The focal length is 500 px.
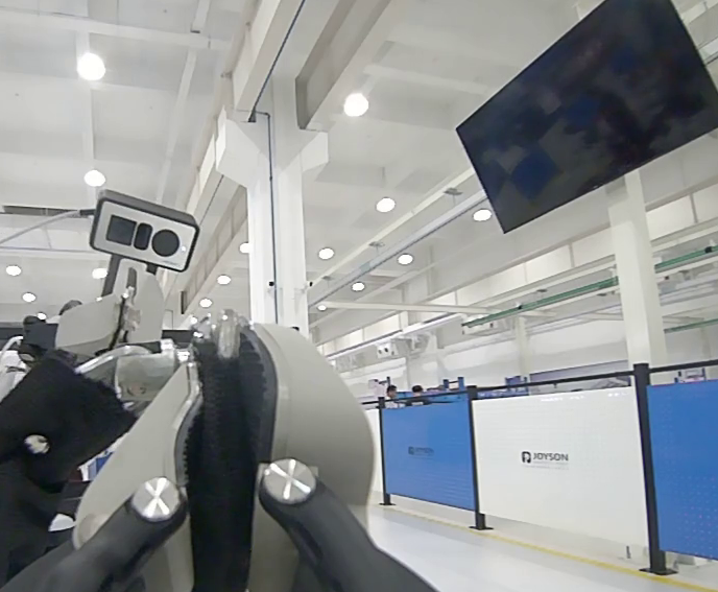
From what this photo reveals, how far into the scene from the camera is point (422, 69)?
3946mm

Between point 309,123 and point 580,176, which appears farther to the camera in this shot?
point 309,123

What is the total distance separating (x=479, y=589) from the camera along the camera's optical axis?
2662mm

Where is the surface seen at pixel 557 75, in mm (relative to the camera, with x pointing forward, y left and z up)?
(3189, -1057, 1195)

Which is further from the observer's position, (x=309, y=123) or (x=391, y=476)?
(x=391, y=476)

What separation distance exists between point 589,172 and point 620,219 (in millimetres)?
745

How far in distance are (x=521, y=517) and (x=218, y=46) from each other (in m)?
4.021

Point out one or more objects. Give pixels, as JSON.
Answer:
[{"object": "lock", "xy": [149, 378]}]

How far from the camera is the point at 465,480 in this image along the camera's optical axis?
423.4cm

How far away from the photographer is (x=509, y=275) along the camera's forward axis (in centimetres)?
573.1

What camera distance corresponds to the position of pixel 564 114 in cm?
324.9

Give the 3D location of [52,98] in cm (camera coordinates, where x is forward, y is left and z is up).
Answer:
(365.6, 237.0, 156.7)

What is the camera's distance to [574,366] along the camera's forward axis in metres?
5.215

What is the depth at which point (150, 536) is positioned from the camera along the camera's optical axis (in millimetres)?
73

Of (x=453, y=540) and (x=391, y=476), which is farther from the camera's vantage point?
(x=391, y=476)

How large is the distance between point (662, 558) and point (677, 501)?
36.5 centimetres

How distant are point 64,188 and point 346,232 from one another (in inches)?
119.06

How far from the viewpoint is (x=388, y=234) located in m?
5.826
